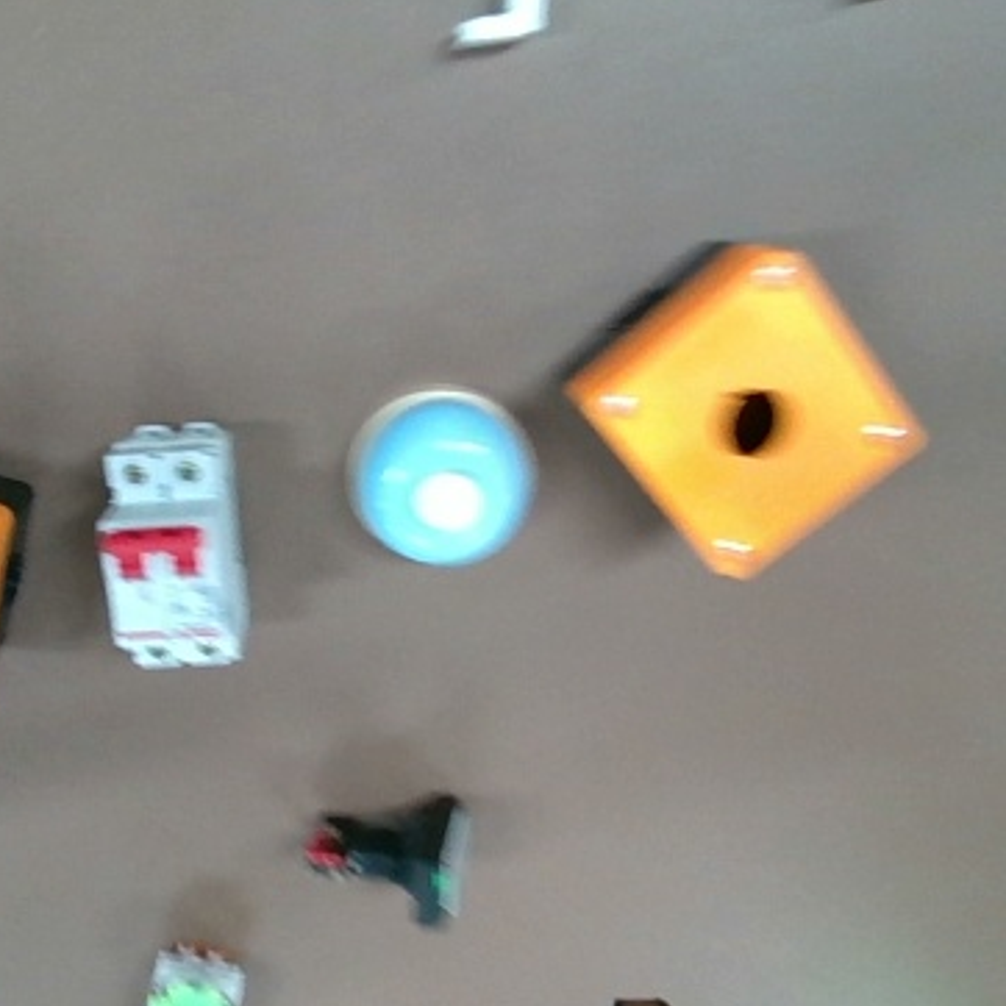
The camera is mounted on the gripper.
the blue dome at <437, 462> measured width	0.065 m
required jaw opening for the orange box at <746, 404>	0.077 m
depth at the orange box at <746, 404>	0.339 m
